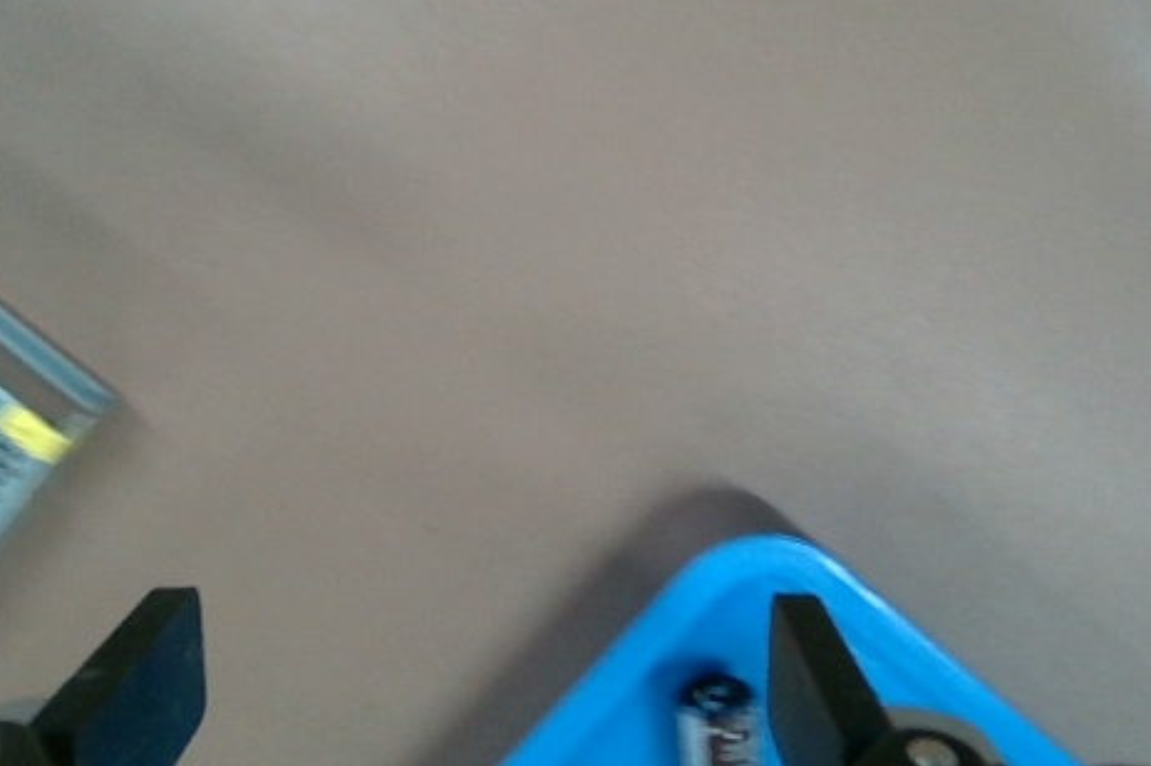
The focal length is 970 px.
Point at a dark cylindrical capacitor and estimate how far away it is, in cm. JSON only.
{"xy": [718, 710], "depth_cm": 34.3}
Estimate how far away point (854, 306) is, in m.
0.349
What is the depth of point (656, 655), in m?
0.334
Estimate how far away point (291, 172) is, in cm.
33.9
